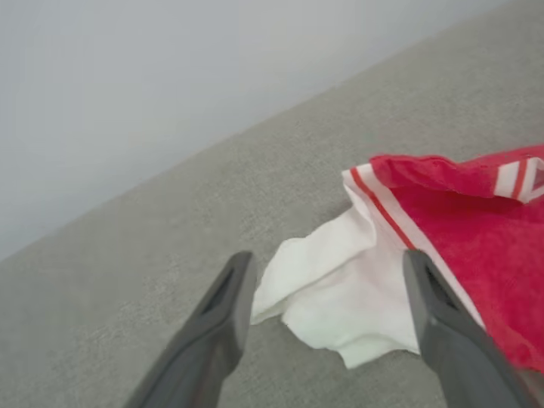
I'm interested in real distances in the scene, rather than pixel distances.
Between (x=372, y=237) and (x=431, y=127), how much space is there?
124 millimetres

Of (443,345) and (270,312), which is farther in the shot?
(270,312)

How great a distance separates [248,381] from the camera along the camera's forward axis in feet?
0.693

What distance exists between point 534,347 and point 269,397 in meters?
0.139

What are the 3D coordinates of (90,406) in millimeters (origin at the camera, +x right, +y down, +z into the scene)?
(-111, 126, 246)

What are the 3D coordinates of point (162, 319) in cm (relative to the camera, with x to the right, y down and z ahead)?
(-7.4, 7.9, 26.7)

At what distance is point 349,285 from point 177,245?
15.3cm

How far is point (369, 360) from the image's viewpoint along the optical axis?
0.626 feet

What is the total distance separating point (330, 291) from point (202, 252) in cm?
11.5

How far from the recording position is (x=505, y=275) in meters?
0.187

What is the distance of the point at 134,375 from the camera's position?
0.247m

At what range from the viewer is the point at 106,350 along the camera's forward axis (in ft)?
0.888

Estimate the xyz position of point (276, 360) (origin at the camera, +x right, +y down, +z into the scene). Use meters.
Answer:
(0.003, 0.089, 0.213)

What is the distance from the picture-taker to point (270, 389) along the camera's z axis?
20.3 centimetres

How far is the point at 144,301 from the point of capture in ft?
0.939

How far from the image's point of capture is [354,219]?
0.799 feet

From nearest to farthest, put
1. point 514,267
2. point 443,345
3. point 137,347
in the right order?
1. point 443,345
2. point 514,267
3. point 137,347

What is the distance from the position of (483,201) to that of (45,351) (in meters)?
0.327

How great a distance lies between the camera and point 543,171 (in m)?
0.193

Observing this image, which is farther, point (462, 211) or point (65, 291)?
point (65, 291)

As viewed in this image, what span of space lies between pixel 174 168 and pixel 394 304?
27.1 cm

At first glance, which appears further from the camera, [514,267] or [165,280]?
[165,280]

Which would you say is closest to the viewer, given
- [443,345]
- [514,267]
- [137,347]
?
[443,345]
